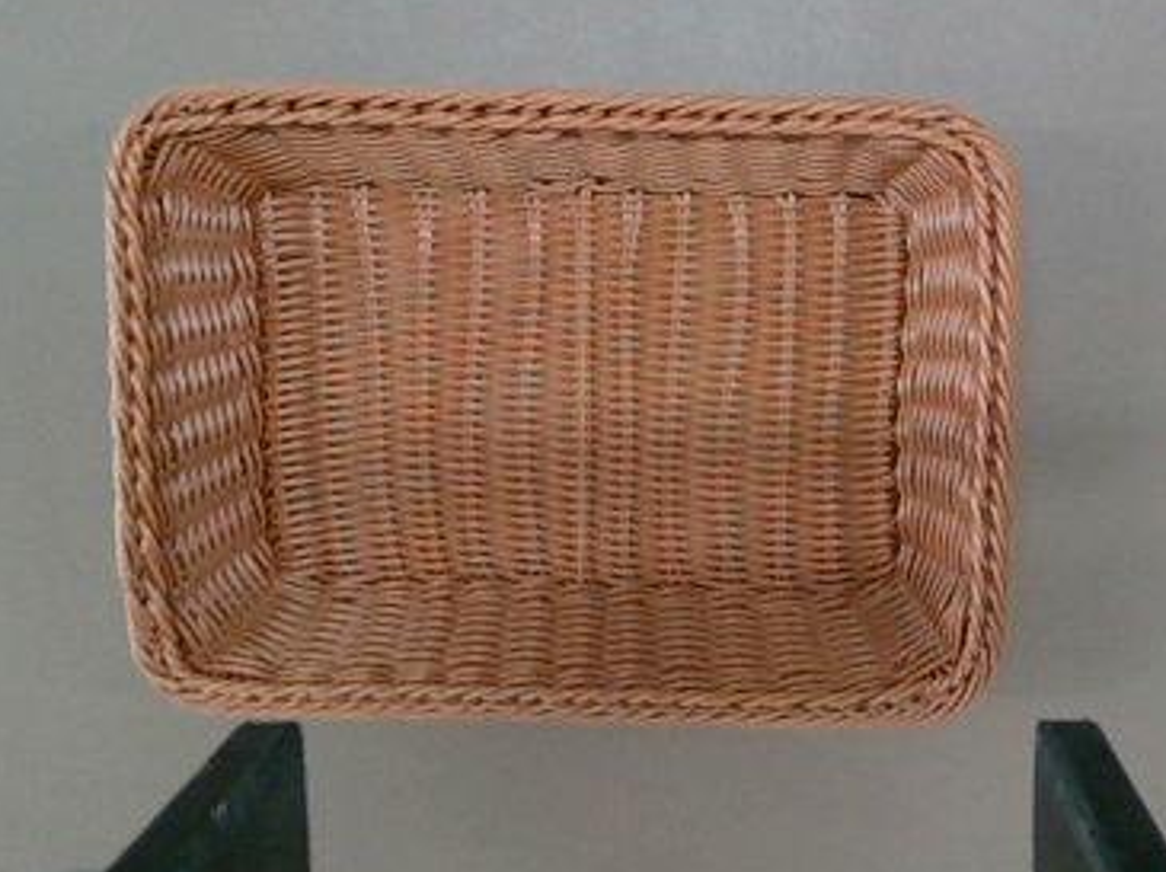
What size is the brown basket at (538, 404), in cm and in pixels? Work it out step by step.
True size ≈ 33.6 cm
Opposite edges: (115, 397), (1009, 415)
Size in the image = √((1009 − 115)² + (415 − 397)²) = 894 px
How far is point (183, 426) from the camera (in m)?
0.485
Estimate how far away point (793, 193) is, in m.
0.522
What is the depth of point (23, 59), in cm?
51.4
